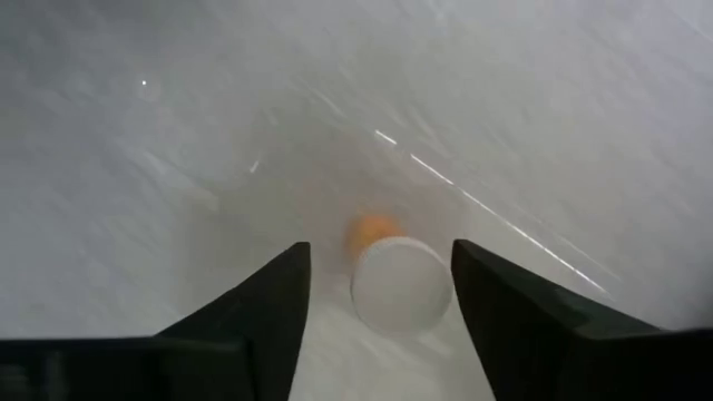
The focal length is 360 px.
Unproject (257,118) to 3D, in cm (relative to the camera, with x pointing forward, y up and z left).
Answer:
(14.9, 3.3, 3.9)

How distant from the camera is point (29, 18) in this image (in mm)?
143

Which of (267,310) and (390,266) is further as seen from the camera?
(390,266)

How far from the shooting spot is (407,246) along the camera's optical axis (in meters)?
0.10

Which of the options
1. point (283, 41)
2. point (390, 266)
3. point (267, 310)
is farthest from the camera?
point (283, 41)

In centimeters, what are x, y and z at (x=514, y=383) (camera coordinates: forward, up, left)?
(7.5, -3.9, -3.4)

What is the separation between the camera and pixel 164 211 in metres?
0.15

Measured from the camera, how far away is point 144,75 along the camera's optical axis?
0.15 meters

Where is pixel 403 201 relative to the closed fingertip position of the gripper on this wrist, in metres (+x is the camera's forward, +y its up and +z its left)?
(0.044, 0.018, -0.011)

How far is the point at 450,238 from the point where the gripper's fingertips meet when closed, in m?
0.06

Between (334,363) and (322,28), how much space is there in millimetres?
142

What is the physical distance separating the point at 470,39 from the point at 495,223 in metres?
0.08

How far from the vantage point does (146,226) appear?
0.15 m

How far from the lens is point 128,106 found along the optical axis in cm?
14.7

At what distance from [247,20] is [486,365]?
147 mm

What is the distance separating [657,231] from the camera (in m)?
0.16

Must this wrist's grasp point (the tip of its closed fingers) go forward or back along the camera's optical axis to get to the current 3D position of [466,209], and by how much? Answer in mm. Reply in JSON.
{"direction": "forward", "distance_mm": 45}

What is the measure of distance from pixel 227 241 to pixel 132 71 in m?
0.08

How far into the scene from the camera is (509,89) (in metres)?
0.15

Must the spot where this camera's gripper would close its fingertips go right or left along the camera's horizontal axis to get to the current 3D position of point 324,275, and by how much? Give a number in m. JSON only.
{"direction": "left", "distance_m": 0.023}

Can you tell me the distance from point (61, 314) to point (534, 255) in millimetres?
205

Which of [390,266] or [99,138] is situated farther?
[99,138]

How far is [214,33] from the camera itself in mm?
145

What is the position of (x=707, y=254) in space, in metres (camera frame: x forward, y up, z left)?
(0.159, -0.024, -0.157)

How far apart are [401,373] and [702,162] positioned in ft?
0.53

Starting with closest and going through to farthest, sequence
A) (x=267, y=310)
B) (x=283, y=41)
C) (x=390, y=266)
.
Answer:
(x=267, y=310), (x=390, y=266), (x=283, y=41)

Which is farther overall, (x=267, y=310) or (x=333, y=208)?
(x=333, y=208)
